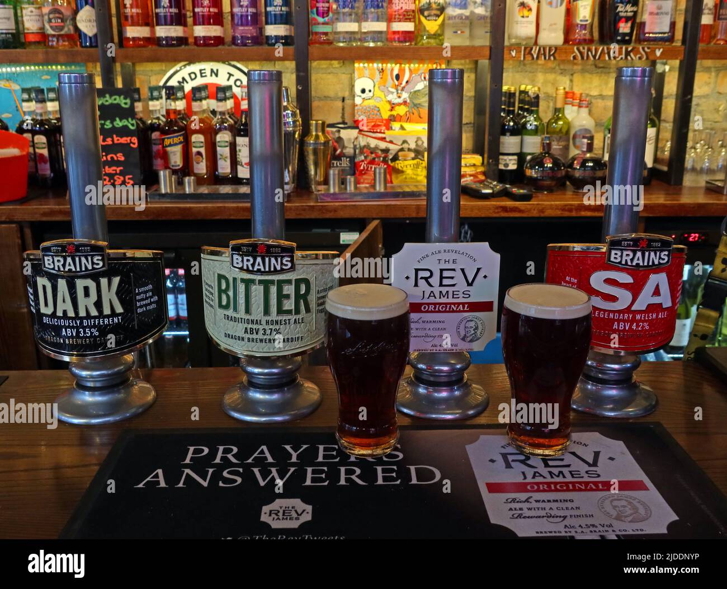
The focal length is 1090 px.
[request] I need the width of the liquor bottle near 46,145. Reply in plain English.
[reply] Around 0.08 metres, I'd say.
[request] How far back from the lens is the metal cocktail shaker near 291,138? Reply in plain English.
[reply] Depth: 3.07 metres.
[request] need width of the green bottle near 531,127
Reply in plain English.
[reply] Around 0.07 metres across.
